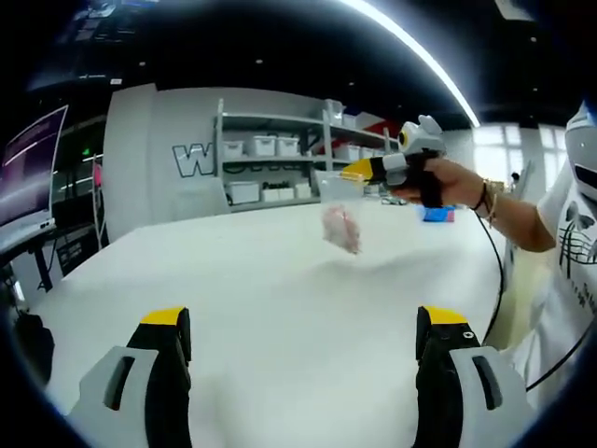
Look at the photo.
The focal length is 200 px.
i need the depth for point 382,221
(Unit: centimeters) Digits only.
65.0
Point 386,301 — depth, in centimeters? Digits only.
19.8
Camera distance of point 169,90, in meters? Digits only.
1.986
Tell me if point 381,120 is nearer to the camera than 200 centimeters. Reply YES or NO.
NO
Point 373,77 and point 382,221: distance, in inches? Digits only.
129.2
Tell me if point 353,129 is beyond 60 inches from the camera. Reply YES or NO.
YES
